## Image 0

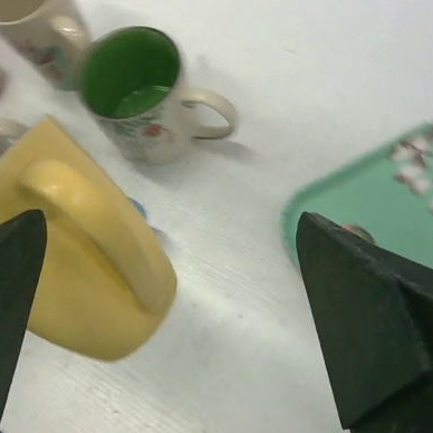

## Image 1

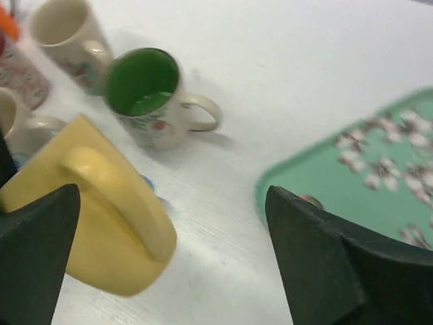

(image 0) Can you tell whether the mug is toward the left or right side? left
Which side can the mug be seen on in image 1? left
